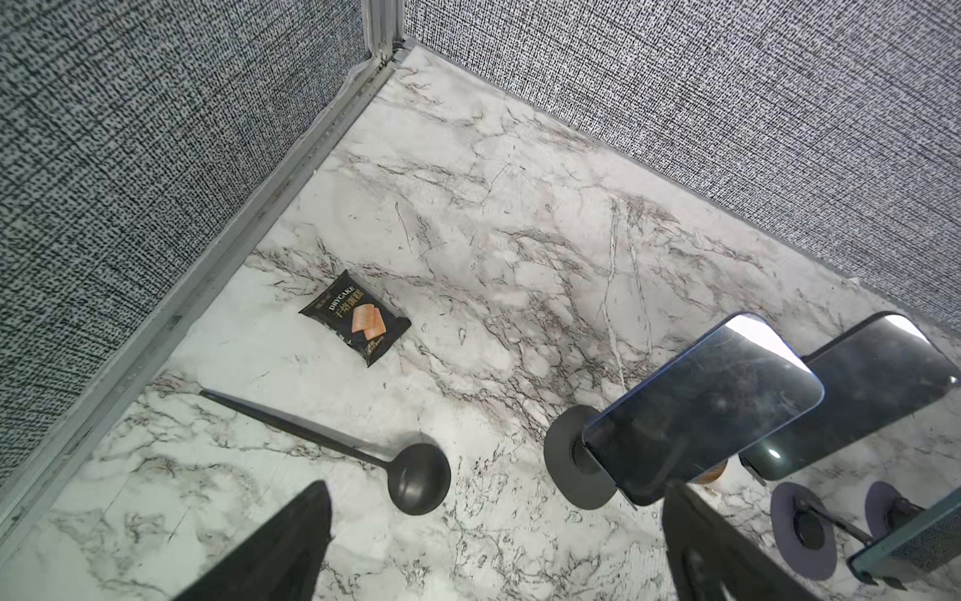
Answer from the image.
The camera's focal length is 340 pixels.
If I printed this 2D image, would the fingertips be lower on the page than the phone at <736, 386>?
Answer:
Yes.
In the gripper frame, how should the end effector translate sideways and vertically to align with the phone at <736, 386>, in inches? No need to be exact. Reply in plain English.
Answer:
Shift 6 inches to the right and 2 inches down.
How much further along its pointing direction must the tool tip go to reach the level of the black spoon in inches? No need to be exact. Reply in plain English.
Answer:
About 5 inches.
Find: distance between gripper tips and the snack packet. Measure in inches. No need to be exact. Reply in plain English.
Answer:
9 inches, roughly.
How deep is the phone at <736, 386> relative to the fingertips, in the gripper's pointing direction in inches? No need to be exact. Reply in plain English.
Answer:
Roughly 4 inches.
